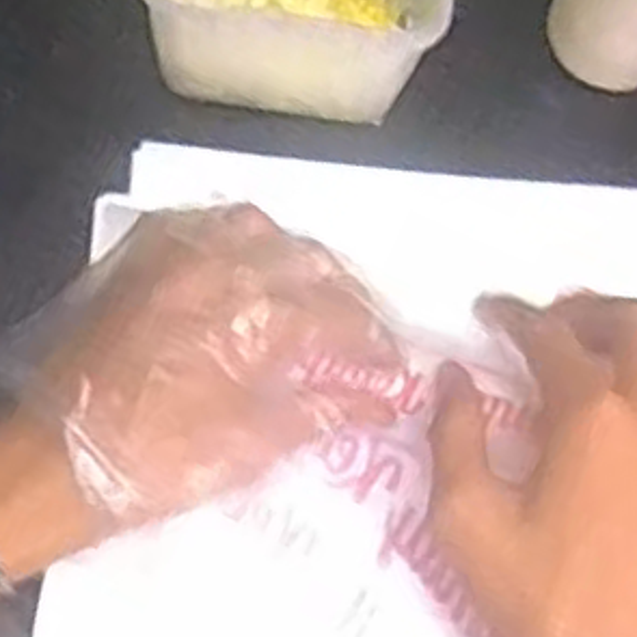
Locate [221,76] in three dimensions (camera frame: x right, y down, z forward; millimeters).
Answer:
(-41, -102, 536)

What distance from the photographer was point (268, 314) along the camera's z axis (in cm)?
43.8

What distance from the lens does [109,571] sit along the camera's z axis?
500mm

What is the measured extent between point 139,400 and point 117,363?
0.02 meters

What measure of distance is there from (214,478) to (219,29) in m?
0.17

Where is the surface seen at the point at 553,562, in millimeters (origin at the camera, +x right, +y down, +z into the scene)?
(76, 78, 426)

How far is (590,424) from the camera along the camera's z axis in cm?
43.6

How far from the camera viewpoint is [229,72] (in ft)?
1.74

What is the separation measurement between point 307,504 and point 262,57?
0.18 m

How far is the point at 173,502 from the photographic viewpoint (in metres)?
0.45

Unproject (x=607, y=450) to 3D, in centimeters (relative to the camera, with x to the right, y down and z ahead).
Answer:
(9.5, 4.3, 43.2)

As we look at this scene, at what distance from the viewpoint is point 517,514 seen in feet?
1.44

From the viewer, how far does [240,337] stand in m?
0.44

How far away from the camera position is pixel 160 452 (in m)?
0.44

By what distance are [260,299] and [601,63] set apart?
22.6cm

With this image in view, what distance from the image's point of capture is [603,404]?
43.6cm

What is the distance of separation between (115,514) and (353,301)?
0.372 feet
